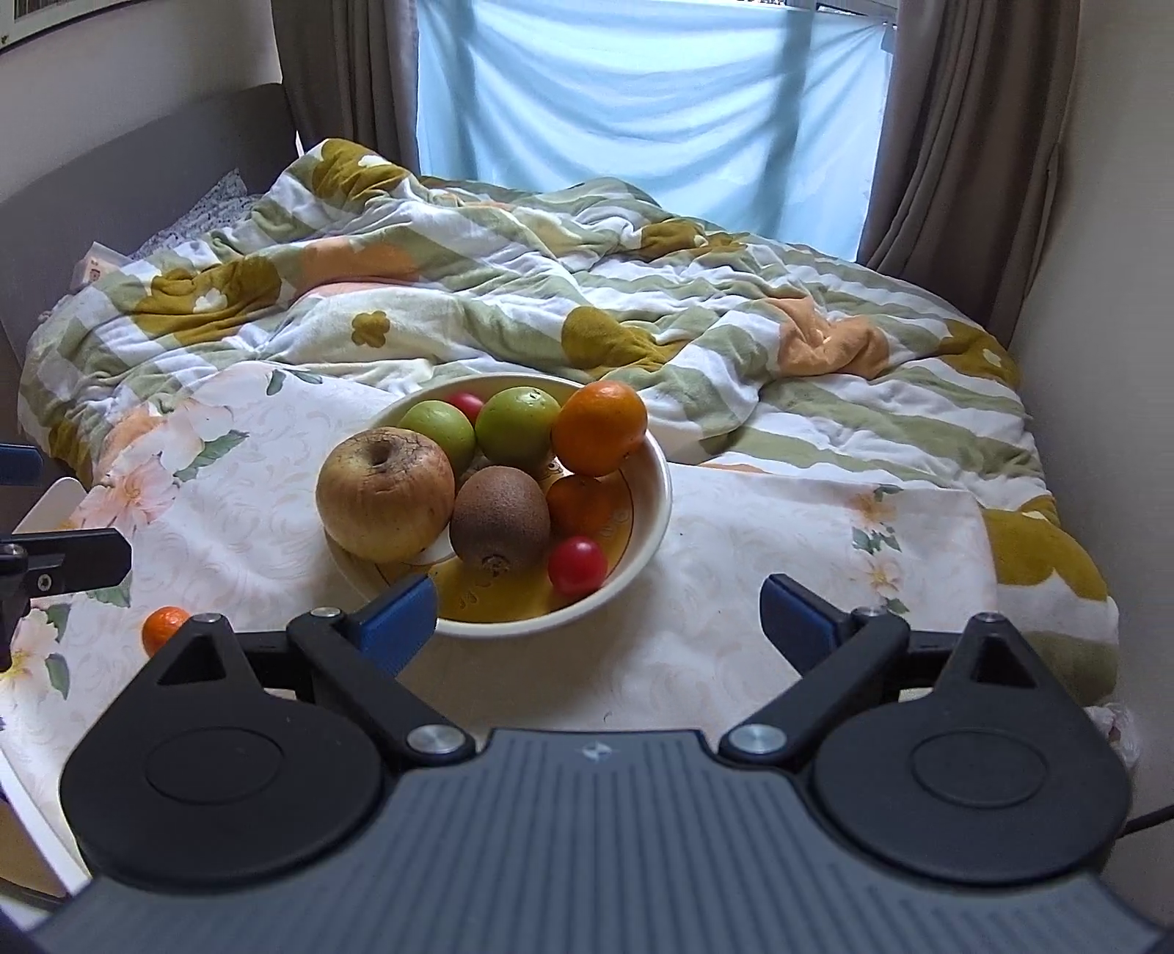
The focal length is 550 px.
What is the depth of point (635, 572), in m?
0.257
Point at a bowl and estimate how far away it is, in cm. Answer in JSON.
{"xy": [637, 538], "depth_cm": 29.1}
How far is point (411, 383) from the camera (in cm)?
70.7
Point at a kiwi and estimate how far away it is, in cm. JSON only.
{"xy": [499, 531], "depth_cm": 26.4}
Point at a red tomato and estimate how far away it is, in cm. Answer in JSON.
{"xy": [577, 568], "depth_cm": 26.5}
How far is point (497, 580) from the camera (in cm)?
28.1
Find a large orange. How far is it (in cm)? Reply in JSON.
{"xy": [601, 422], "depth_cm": 29.6}
